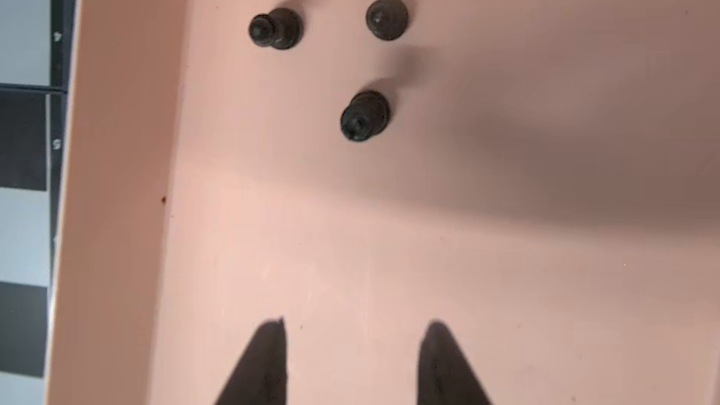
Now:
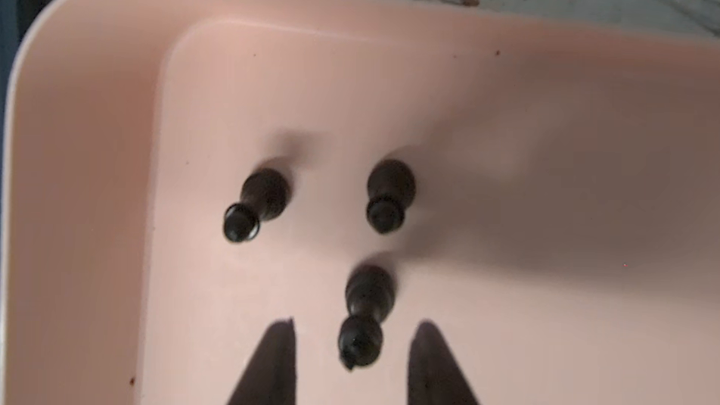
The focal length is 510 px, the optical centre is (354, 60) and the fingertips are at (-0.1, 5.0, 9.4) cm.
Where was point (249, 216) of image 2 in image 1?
[273, 27]
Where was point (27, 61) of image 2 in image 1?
out of view
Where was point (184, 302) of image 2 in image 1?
[211, 131]
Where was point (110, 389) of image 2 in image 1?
[145, 195]
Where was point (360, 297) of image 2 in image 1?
[362, 99]
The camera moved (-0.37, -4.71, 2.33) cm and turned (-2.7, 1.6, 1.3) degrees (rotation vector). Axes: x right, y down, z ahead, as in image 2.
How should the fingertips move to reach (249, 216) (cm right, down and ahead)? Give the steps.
In image 1: (273, 27)
Lens distortion: small
Corrected for the turn = (273, 27) rotated by (2.7, -1.6, -1.3) degrees = (257, 5)
Shift in y = 5 − 216 = -211 px
Pixels from centre = 5 − 60 = -55 px
Depth = (focal length × move down − pixels from centre × move ahead) / shift = (510 × (-4.71) − (-55) × 2.33) / (-211) = (-2402.1 − (-128.15)) / (-211) = -2273.95 / (-211) = 10.8 cm
Right of the camera ≈ -2.2 cm
Down from the camera ≈ 3.1 cm
From the fingertips = (right, down, depth) − fingertips = (-2.2, 3.1, 10.8) − (-0.1, 5.0, 9.4) = (-2.1, -1.9, 1.4) cm
Would closing now pinch that exact spot? no
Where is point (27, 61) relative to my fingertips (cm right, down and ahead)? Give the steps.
In image 1: out of view, so can't triangulate
Estimated depth ≈ 9.4 cm
Right of the camera = (x − centre x) × depth / focal length = (27 − 354) × 9.4 / 510 = -6.0 cm
Down from the camera = (y − centre y) × depth / focal length = (61 − 60) × 9.4 / 510 = 0.0 cm
From the fingertips = (right, down, depth) − fingertips = (-6.0, 0.0, 9.4) − (-0.1, 5.0, 9.4) = (-5.9, -5.0, 0.0) cm
Would closing now pinch that exact spot? no
